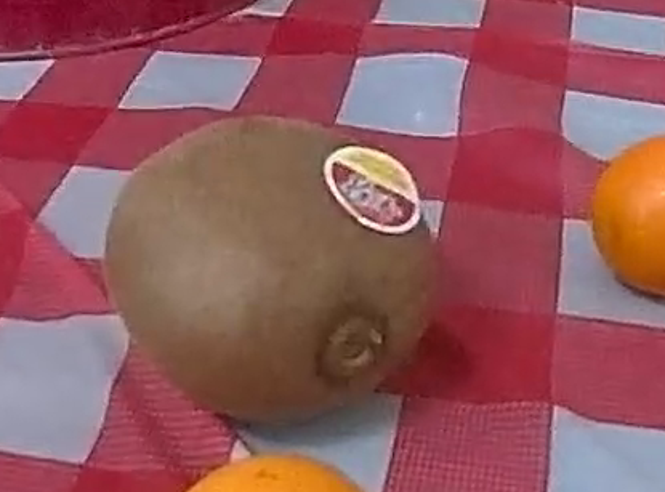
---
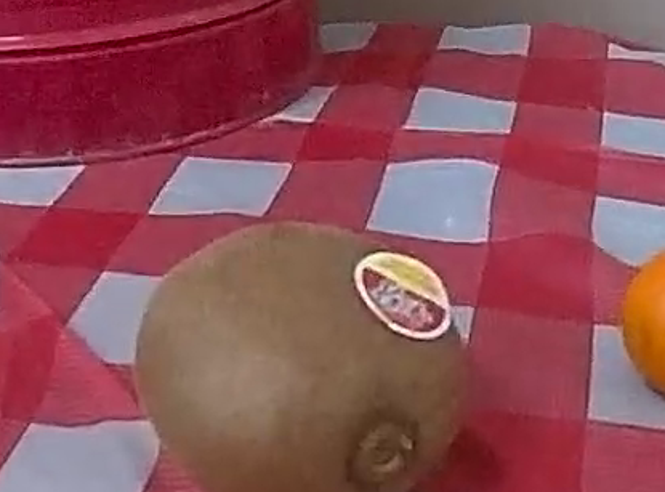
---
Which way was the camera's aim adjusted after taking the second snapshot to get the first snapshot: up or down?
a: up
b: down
b
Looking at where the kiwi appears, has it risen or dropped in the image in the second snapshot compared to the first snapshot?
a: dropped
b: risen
a
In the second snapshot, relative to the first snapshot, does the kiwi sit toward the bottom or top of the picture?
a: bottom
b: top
a
